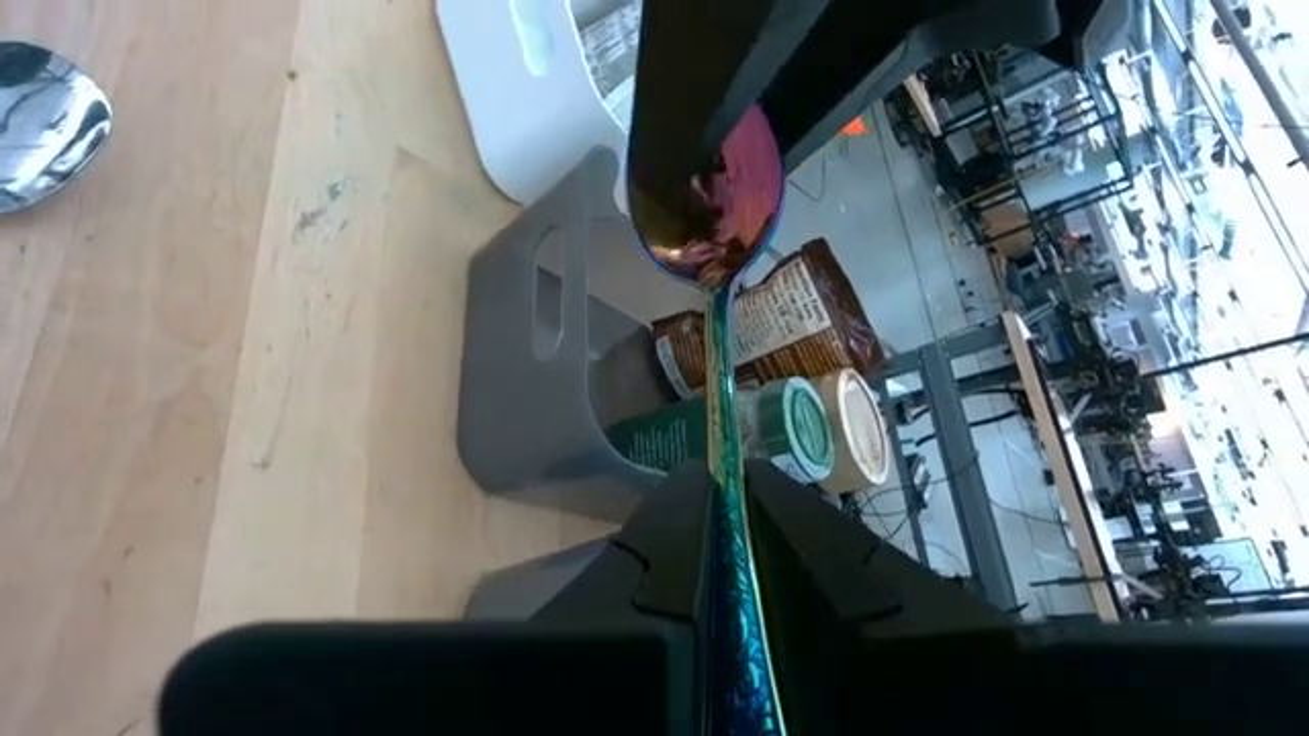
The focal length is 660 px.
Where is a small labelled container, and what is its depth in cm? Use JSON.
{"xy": [862, 440], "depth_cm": 30.7}
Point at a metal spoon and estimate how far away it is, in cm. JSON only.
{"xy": [56, 115], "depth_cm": 17.5}
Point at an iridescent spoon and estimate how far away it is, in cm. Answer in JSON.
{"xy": [706, 221], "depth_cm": 12.3}
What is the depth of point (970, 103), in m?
4.466
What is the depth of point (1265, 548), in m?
3.103
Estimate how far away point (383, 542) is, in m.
0.230
